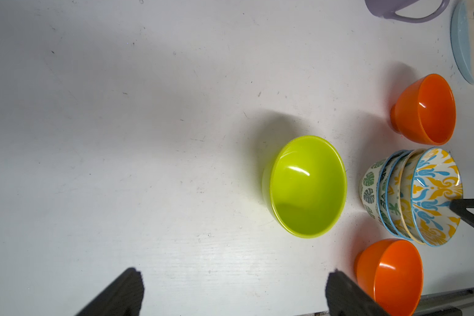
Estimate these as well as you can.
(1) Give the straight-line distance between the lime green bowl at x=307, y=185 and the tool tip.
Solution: roughly 213 millimeters
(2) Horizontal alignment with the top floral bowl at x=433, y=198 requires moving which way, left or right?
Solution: Right, that's it.
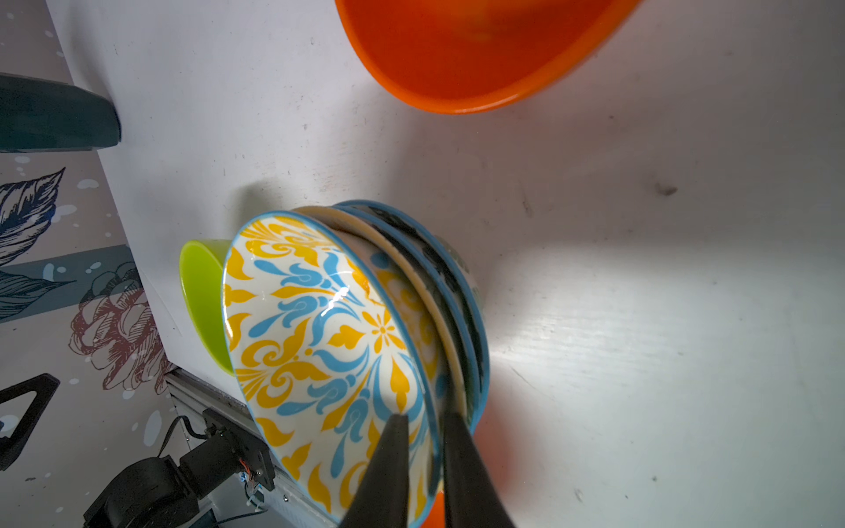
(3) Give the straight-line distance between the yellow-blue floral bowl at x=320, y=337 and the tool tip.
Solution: roughly 91 millimeters
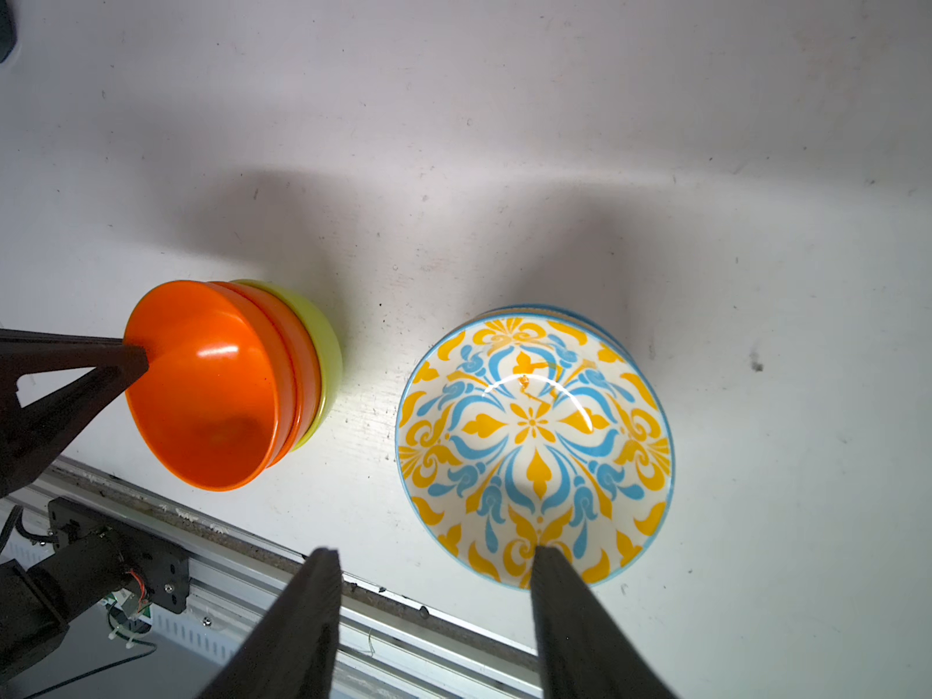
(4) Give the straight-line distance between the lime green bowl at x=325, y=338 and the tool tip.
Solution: roughly 195 millimeters
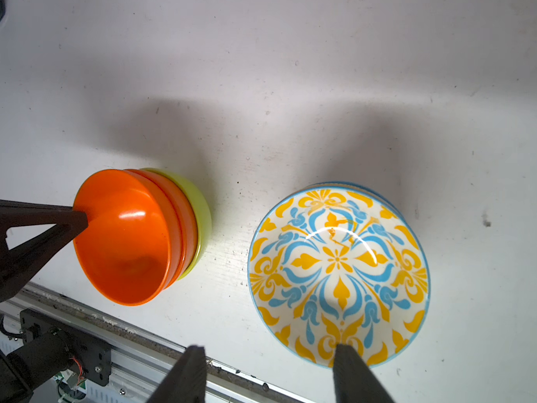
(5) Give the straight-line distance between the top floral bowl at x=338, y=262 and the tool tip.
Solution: roughly 137 millimeters
